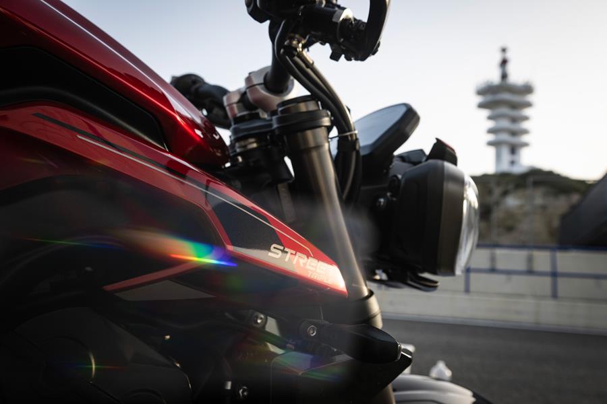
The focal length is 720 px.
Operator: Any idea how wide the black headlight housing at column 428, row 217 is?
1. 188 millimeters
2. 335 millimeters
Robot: 1
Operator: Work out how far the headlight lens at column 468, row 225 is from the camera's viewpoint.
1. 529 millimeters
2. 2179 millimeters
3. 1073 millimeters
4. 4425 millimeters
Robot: 3
